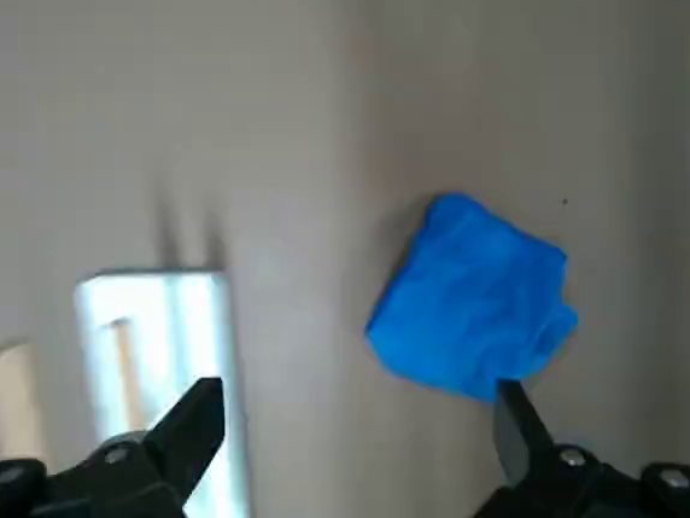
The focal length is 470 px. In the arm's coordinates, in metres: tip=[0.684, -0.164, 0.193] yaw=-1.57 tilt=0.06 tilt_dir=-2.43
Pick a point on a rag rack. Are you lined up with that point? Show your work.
Rag rack: pixel (169, 325)
Spot straight below the gripper: (369, 259)
Gap right in the picture ≈ -0.150 m
Gap up in the picture ≈ -0.049 m
Picture right, in the arm's axes = (cos(yaw), sin(yaw)) = (cos(-1.57), sin(-1.57)) = (0.001, -1.000)
Picture up, in the arm's axes = (-sin(yaw), cos(yaw)) = (1.000, 0.001)
Move = gap right × picture right + gap up × picture up = -0.150 × (0.001, -1.000) + (-0.049) × (1.000, 0.001) = (-0.049, 0.150) m
Target = tip + move = (0.684, -0.164) + (-0.049, 0.150) = (0.635, -0.014) m
Distance to move = √((-0.049)² + 0.150²) = 0.158 m
Lined up (within 0.02 m)? 0.158 ≥ 0.02, so no
